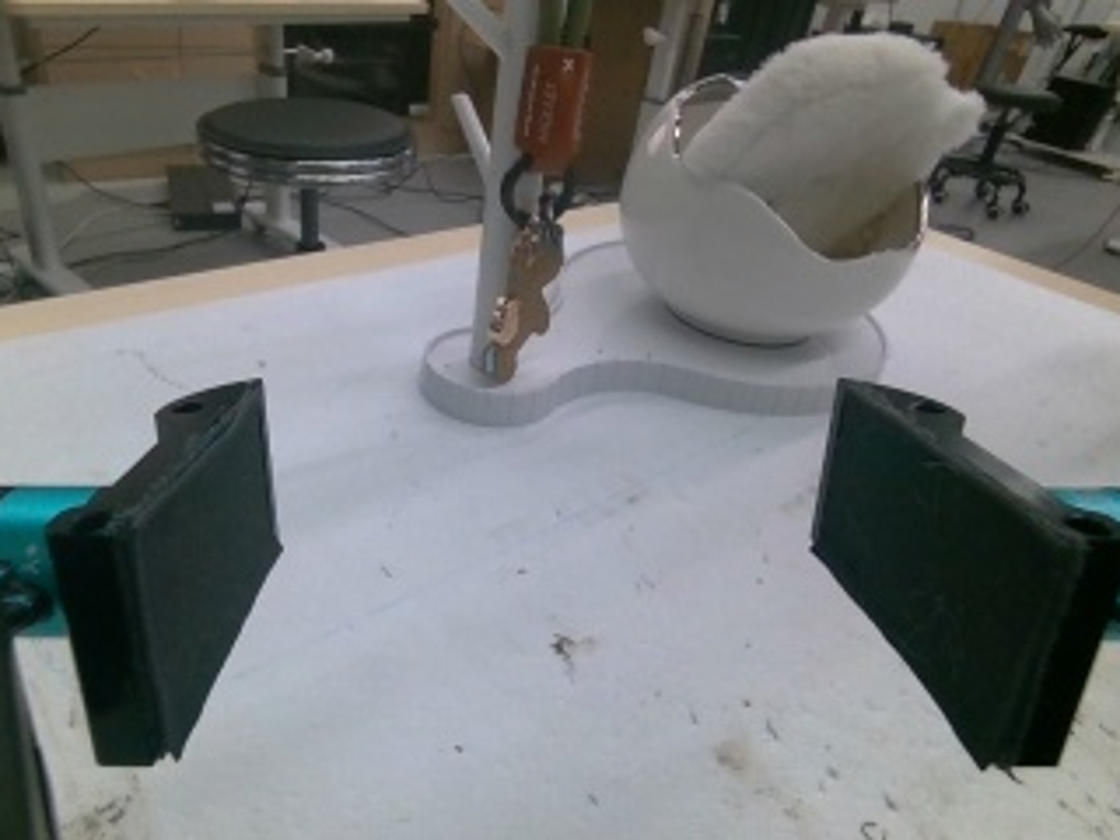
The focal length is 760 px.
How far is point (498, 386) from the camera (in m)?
0.30
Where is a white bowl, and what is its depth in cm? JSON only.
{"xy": [729, 267], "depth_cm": 31.9}
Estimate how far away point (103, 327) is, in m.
0.33
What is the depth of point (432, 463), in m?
0.28
